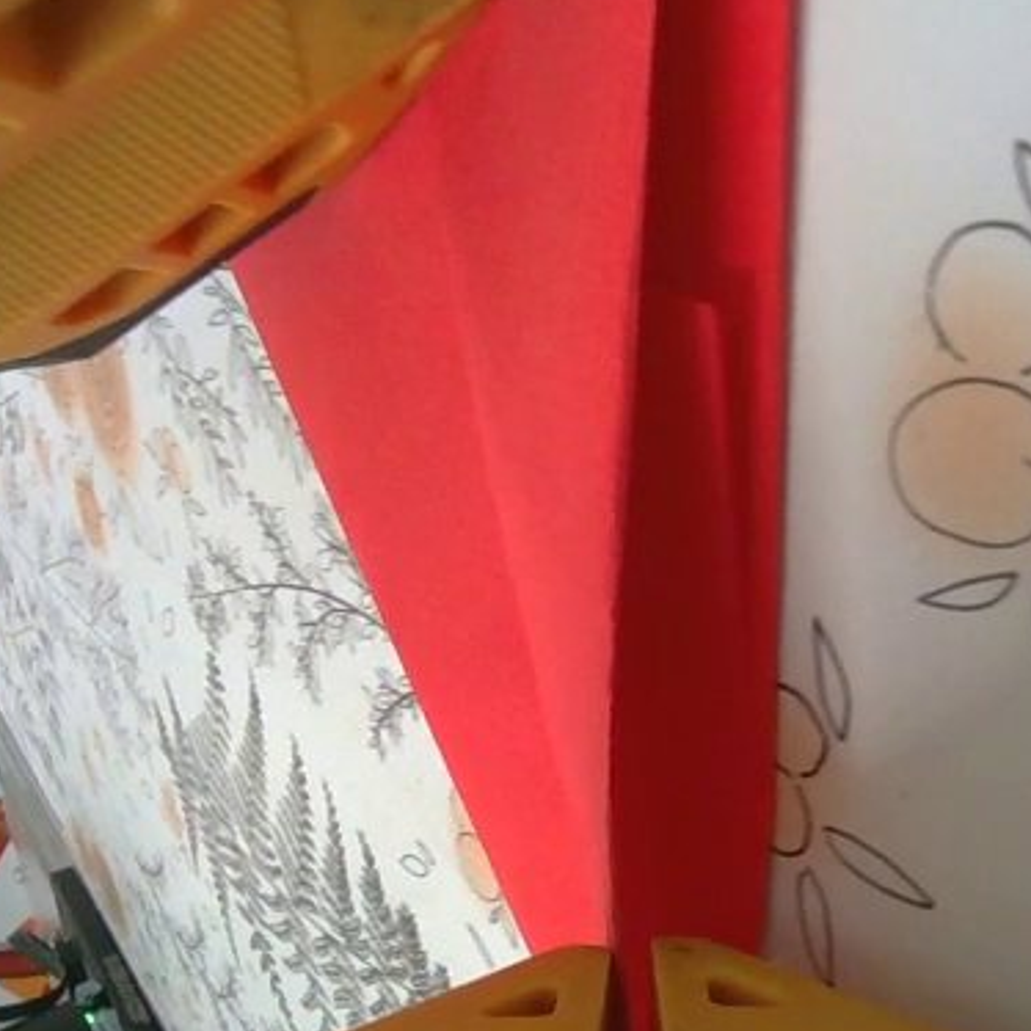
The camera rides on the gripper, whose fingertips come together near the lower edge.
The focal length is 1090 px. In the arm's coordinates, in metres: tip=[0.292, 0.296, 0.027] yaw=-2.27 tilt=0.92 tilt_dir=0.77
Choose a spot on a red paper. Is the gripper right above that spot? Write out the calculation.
Red paper: at (522, 323)
Going straight down, the gripper lands at: (701, 957)
Error right in the picture ~ -0.024 m
Error up in the picture ~ 0.054 m
Picture right, in the arm's axes = (cos(yaw), sin(yaw)) = (cos(-2.27), sin(-2.27)) = (-0.644, -0.765)
Picture up, in the arm's axes = (-sin(yaw), cos(yaw)) = (0.765, -0.644)
Move = error right * picture right + error up * picture up = -0.024 * (-0.644, -0.765) + 0.054 * (0.765, -0.644) = (0.057, -0.016) m
Target = tip + move = (0.292, 0.296) + (0.057, -0.016) = (0.349, 0.280) m
Length of the move = sqrt(0.057**2 + (-0.016)**2) = 0.059 m
Lined up (within 0.02 m)? 0.059 >= 0.02, so no
